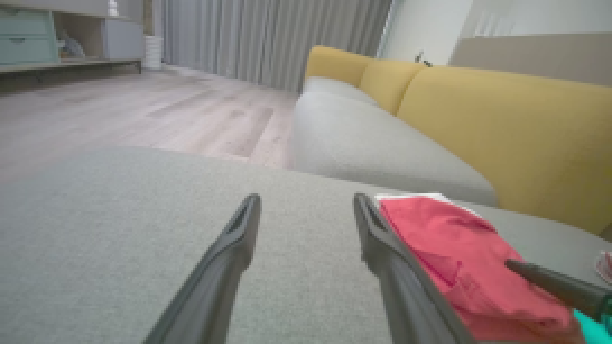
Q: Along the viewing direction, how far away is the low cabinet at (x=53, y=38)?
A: around 1.38m
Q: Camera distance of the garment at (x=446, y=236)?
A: around 0.24m
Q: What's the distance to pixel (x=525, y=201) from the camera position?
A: around 0.64m
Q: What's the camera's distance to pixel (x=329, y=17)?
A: around 3.06m
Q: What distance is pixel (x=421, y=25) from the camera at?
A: around 2.11m
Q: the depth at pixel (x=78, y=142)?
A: around 1.00m
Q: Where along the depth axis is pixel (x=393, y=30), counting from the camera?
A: around 2.81m
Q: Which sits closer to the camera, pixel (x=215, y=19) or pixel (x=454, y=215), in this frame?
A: pixel (x=454, y=215)
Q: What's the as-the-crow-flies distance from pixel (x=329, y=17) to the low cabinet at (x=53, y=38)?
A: around 2.86m
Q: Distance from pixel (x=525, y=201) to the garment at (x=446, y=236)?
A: around 0.63m
